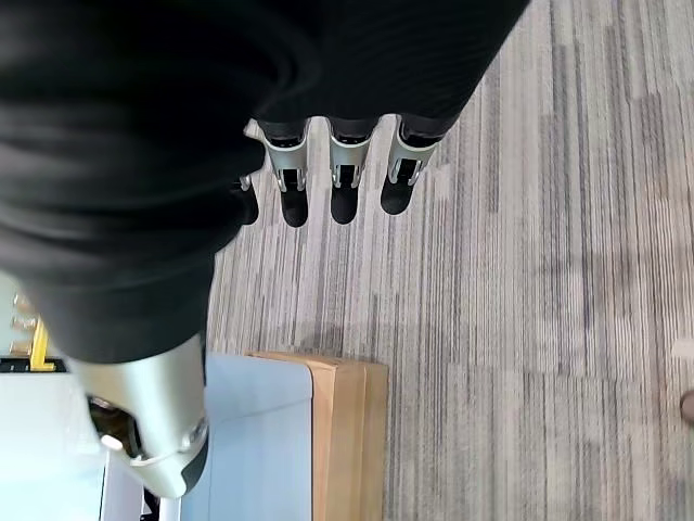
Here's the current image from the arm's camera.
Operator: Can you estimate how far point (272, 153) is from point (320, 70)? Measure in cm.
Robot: 7.7 centimetres
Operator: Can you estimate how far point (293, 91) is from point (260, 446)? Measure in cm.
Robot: 45.4 centimetres
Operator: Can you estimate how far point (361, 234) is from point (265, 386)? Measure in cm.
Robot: 36.8 centimetres
